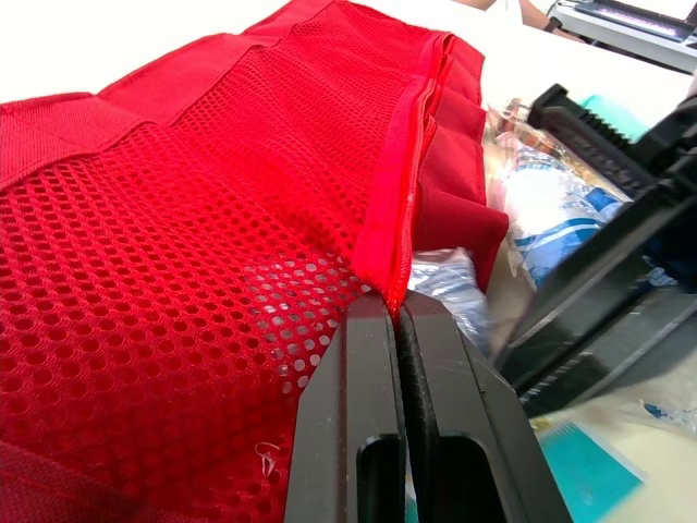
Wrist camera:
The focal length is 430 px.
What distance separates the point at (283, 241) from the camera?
11.9 cm

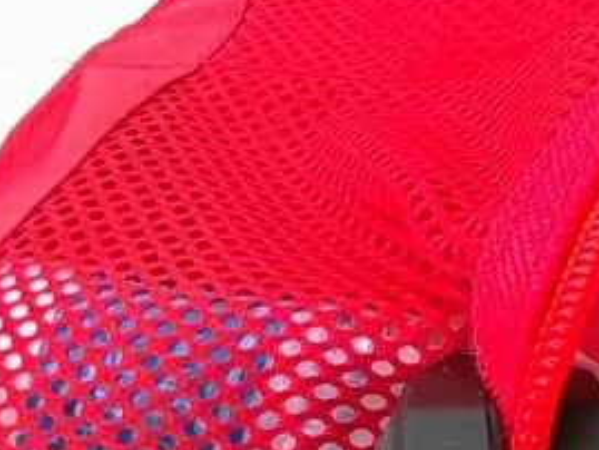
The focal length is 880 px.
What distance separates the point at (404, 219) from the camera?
11.7 cm

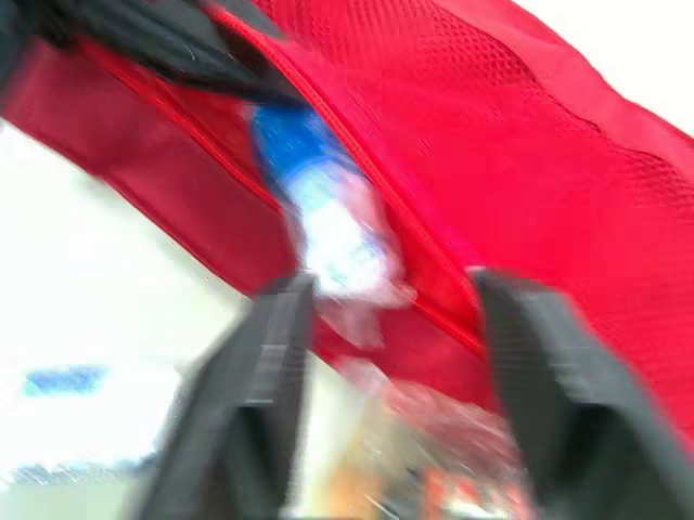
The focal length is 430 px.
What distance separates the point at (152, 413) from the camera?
13.7 cm

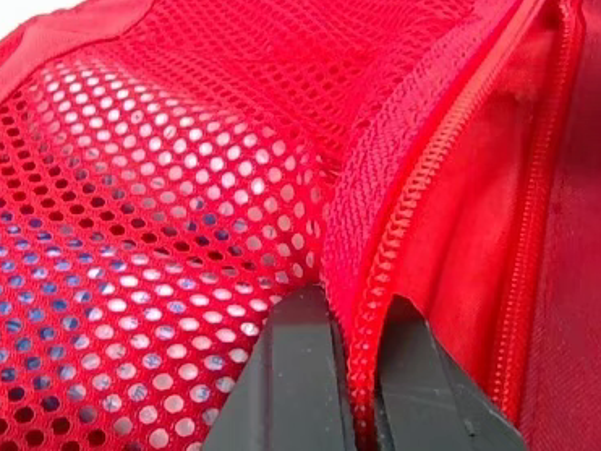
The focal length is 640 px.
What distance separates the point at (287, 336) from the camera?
7.3 cm

